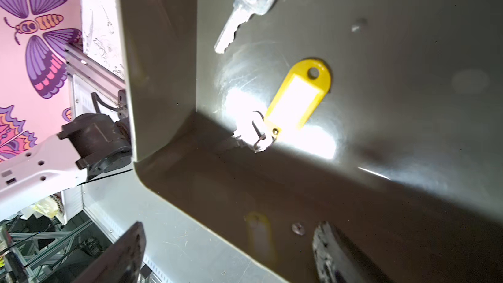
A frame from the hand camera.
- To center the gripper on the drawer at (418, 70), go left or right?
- right
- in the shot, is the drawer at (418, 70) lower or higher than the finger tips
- higher
